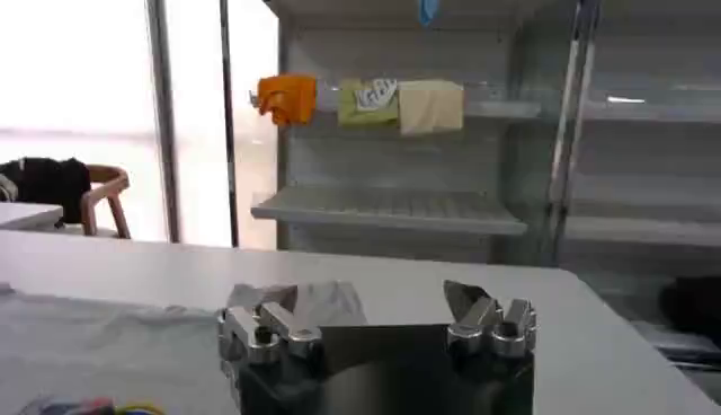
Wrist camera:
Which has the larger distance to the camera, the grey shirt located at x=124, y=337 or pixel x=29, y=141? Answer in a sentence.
In this photo, of the grey shirt located at x=124, y=337 and pixel x=29, y=141, the more distant one is pixel x=29, y=141.
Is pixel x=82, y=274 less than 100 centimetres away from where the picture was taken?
yes
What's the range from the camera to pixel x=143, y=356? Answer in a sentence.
Measured from the camera, pixel x=143, y=356 is 37.5 centimetres away.
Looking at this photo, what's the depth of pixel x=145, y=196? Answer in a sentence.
In this image, the depth of pixel x=145, y=196 is roughly 198.6 centimetres.
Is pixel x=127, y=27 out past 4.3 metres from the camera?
no
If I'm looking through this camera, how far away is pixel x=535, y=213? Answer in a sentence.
The camera is separated from pixel x=535, y=213 by 111.9 centimetres.
